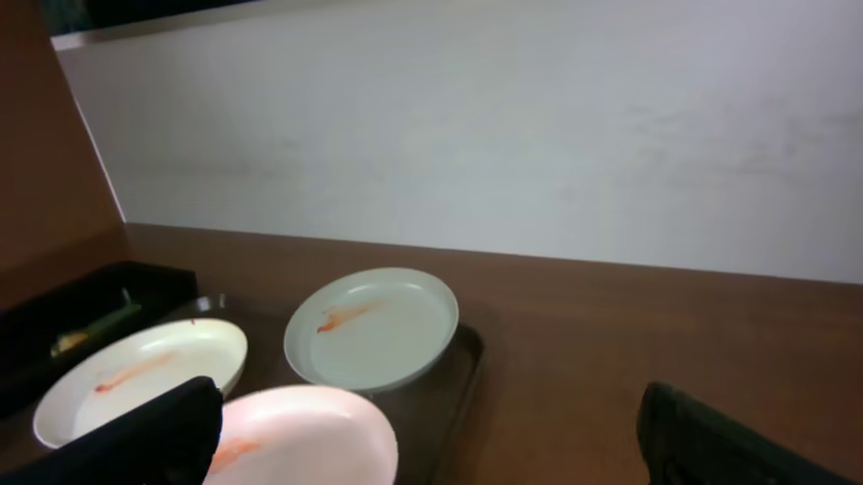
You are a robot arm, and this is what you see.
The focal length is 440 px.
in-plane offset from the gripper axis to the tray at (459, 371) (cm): right 3, down 23
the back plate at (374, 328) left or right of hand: left
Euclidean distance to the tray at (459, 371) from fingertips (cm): 35
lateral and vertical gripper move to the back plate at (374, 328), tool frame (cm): left 6, down 22
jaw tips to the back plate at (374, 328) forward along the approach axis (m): 0.34
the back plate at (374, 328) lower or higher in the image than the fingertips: higher
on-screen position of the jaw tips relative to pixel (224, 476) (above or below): above
